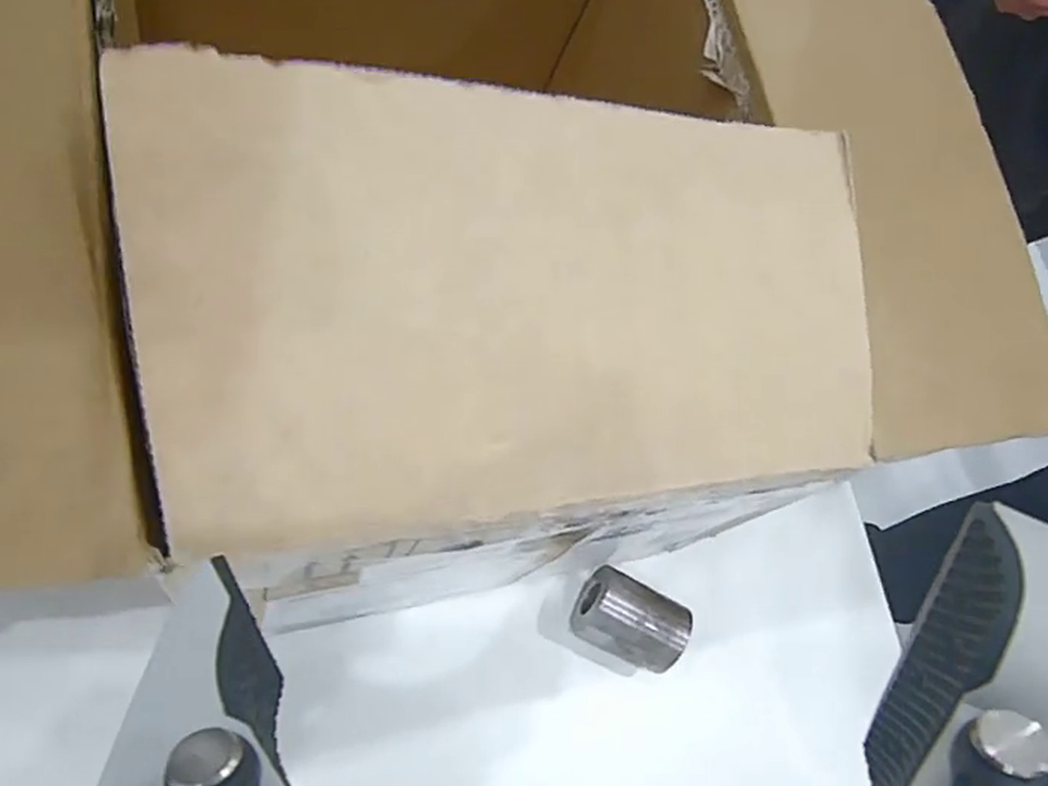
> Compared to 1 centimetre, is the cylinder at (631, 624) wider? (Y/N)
Y
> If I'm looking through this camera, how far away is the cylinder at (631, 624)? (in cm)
33.9 centimetres from the camera.
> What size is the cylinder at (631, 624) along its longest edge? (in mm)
around 56 millimetres
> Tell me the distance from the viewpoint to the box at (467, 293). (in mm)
It's 189 millimetres away.
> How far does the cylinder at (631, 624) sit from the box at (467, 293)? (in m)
Best guess: 0.195 metres.
